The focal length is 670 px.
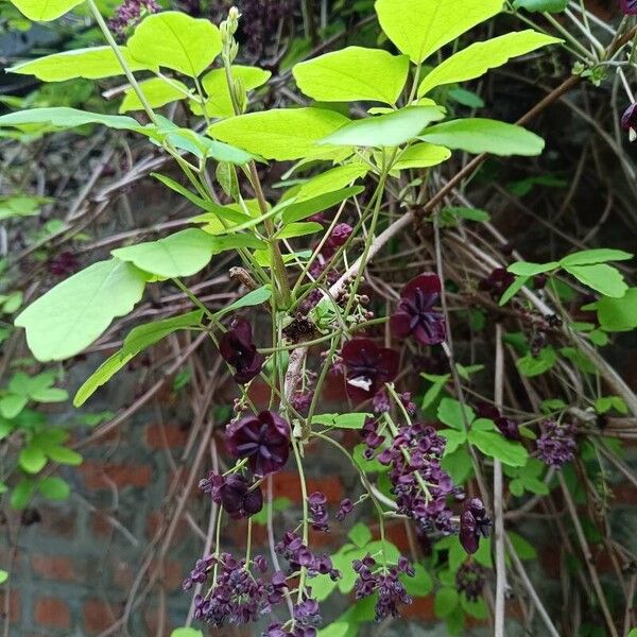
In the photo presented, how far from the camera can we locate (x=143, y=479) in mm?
1569

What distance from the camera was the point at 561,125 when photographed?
4.38 feet

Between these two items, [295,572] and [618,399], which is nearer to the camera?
[295,572]

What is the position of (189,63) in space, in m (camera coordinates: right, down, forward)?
(-0.09, -0.19, 0.49)

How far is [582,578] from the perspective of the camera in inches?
45.1

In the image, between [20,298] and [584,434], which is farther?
[20,298]

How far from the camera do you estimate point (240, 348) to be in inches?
17.7

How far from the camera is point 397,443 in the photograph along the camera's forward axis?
0.44 m

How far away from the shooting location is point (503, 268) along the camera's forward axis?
0.86 metres

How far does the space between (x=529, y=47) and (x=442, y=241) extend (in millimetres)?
624

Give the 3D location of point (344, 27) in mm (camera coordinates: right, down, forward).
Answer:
(51, -567, 1297)

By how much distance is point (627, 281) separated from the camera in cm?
120

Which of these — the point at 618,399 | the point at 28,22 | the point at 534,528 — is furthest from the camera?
the point at 28,22

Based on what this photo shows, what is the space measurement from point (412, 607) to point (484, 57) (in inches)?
43.7

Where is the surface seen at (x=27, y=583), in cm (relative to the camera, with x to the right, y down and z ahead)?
(-73, 66, 167)

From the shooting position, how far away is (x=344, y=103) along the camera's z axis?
0.95 metres

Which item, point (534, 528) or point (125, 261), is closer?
point (125, 261)

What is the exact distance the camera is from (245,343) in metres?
0.45

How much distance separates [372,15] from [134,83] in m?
0.93

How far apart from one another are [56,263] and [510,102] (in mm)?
1005

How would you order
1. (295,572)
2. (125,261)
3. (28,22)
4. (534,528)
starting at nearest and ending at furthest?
(125,261) < (295,572) < (534,528) < (28,22)

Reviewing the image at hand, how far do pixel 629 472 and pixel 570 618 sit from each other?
39 centimetres

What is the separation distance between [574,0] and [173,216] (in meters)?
0.89
